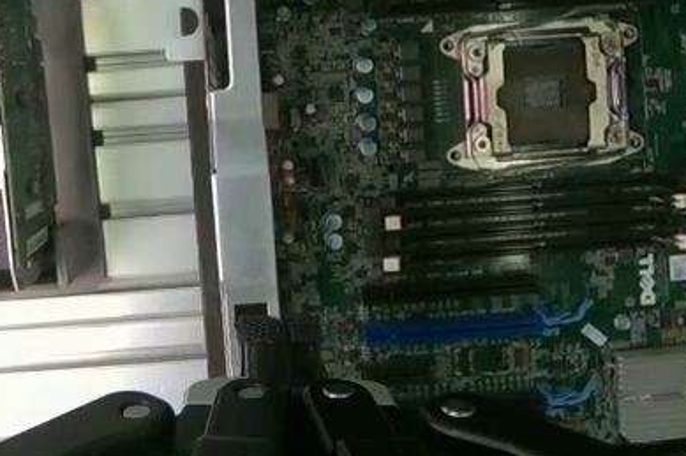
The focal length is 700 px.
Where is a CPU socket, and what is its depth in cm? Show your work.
Pixel: (542, 85)
Edges: (464, 98), (624, 88)
Apparent size = sqrt((624 - 464)^2 + (98 - 88)^2) = 160 px
Actual size ≈ 8.3 cm
Depth = focal length * actual size / apparent size = 700 * 8.3 / 160 = 36.3 cm
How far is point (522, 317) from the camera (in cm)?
35.3
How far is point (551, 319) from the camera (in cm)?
34.5
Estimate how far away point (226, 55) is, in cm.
22.0
